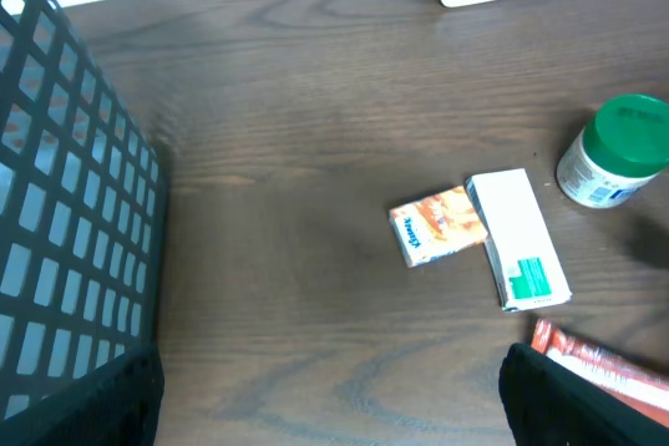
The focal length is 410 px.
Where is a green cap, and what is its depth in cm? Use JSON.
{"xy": [635, 132], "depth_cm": 31.4}
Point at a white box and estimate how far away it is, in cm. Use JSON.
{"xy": [522, 257], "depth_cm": 34.5}
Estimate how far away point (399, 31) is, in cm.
49.4
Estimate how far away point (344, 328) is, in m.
0.362
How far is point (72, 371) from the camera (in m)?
0.243
